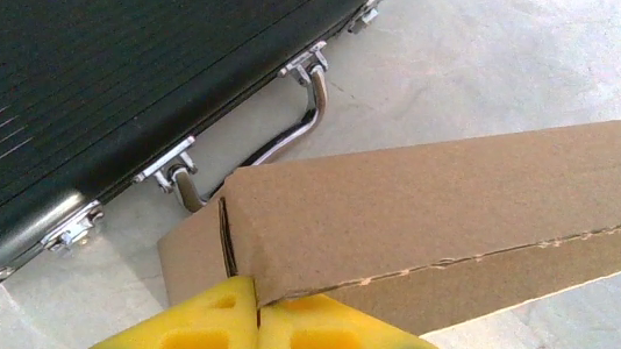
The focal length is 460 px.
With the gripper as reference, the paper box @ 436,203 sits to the right.
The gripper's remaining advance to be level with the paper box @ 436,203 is 0.5 inches.
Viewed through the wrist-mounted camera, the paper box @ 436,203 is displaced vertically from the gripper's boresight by 0.6 inches up.
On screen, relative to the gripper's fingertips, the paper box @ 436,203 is higher.
